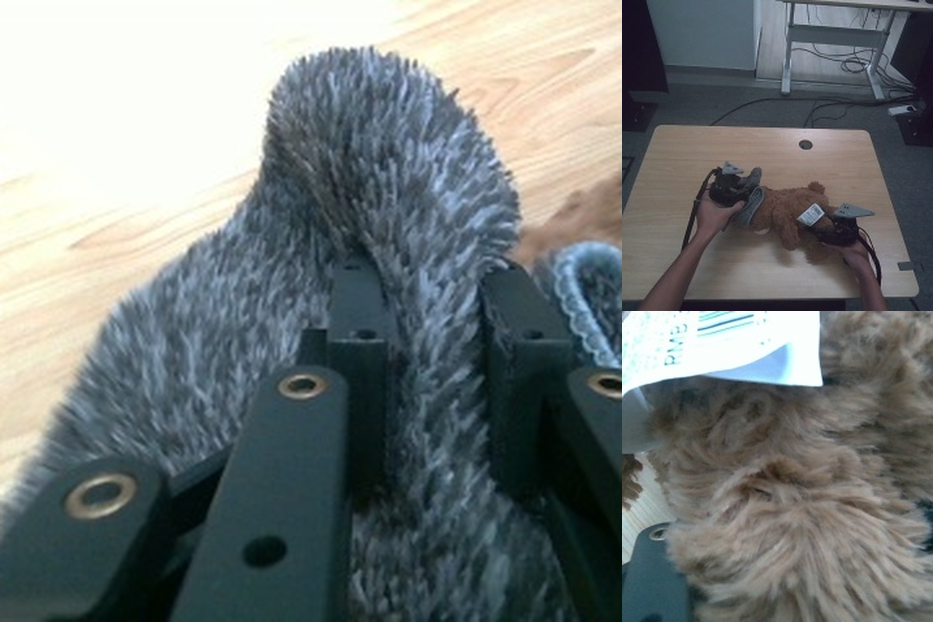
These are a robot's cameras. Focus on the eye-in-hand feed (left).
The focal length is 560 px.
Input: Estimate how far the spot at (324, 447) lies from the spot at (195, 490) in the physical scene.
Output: 0.020 meters
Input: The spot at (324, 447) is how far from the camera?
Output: 0.066 meters
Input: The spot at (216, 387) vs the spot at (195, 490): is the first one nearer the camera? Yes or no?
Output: no
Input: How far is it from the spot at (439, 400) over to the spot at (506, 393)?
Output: 0.012 meters
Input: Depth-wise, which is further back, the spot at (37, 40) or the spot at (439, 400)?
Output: the spot at (37, 40)
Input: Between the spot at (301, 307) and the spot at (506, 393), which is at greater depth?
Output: the spot at (301, 307)
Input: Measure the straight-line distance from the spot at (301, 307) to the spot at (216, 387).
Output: 0.027 meters
